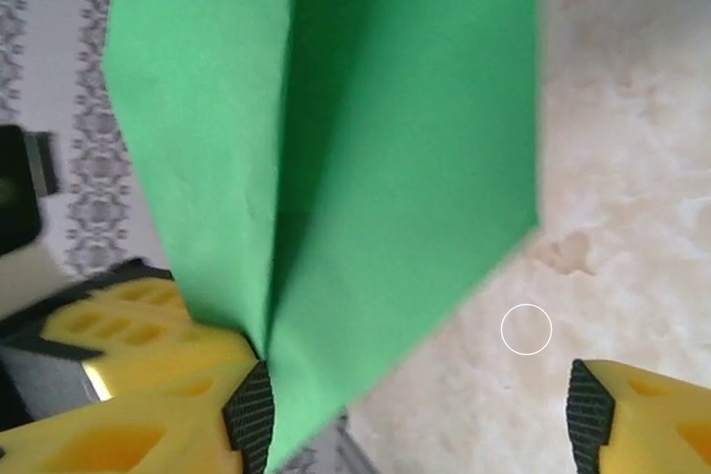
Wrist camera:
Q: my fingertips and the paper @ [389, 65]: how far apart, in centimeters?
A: 6.4 centimetres.
